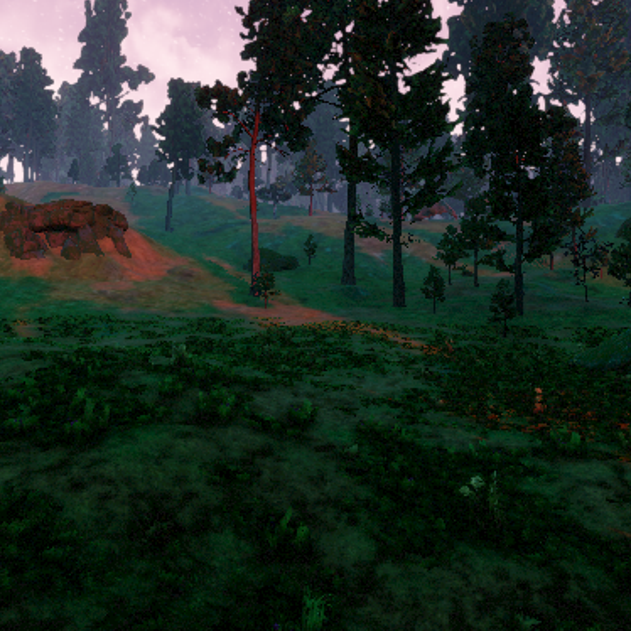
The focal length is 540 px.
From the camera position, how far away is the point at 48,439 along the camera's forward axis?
856 cm

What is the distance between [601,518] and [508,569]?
2519 millimetres

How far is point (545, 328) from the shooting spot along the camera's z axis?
3650cm

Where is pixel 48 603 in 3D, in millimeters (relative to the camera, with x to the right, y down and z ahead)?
(-2617, 2757, 5440)

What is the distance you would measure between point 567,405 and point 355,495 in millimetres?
9612

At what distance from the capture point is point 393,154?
147 ft

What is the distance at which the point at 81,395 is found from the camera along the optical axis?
969cm

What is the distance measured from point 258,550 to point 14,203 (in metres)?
54.7

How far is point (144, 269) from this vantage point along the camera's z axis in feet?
174

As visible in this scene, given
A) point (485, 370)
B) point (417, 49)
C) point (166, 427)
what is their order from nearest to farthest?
1. point (166, 427)
2. point (485, 370)
3. point (417, 49)

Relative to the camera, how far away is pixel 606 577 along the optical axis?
7302mm

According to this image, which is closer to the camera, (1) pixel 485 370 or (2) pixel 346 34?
(1) pixel 485 370

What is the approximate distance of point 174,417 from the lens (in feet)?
31.8

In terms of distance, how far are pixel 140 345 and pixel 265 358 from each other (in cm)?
809

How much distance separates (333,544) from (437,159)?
39857 millimetres

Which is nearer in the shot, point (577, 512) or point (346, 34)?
point (577, 512)

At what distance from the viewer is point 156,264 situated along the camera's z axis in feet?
180

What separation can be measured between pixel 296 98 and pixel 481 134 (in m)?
16.2

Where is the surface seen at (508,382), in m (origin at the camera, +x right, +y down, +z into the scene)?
(6.71, 2.19, 20.02)

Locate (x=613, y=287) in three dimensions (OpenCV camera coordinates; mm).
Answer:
(27227, -2939, 52141)

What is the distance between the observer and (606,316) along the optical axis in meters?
38.4

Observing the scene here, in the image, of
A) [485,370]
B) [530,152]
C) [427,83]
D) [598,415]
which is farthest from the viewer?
[427,83]

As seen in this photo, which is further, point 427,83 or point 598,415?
point 427,83
